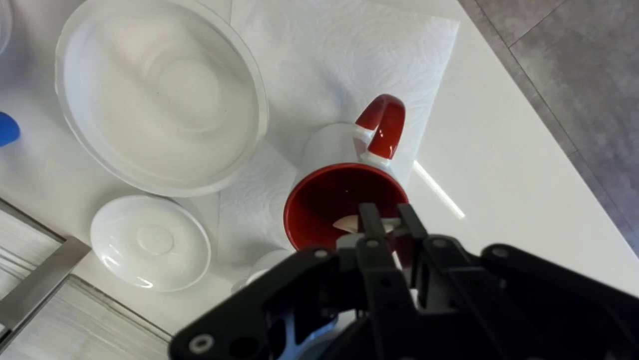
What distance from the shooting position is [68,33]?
24.8cm

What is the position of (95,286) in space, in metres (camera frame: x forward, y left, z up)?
(0.421, 0.260, -0.120)

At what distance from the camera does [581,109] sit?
3.935 feet

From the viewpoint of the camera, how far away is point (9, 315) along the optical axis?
0.995ft

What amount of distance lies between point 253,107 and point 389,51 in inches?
4.72

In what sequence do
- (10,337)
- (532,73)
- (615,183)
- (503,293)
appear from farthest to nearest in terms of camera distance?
(615,183) → (532,73) → (10,337) → (503,293)

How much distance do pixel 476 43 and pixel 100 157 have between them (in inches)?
12.41

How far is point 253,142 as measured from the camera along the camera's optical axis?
0.934 feet

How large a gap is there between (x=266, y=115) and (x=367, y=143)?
79 millimetres

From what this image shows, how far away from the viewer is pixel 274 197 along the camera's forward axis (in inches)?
14.44

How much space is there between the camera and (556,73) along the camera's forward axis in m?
1.15

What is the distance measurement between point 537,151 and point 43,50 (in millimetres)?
442

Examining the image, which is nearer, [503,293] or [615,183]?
[503,293]

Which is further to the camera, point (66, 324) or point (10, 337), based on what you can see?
point (66, 324)

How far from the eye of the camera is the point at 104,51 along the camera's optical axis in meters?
0.28

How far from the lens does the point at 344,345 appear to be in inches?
3.35

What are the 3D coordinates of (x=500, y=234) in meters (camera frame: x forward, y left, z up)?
(0.386, -0.189, -0.055)

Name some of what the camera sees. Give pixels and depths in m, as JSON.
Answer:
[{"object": "pale spoon-like utensil", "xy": [345, 224], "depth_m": 0.300}, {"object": "white saucer", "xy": [150, 243], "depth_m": 0.384}, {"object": "shallow white bowl", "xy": [164, 100], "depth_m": 0.321}, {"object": "paper towel", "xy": [399, 55], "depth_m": 0.302}]
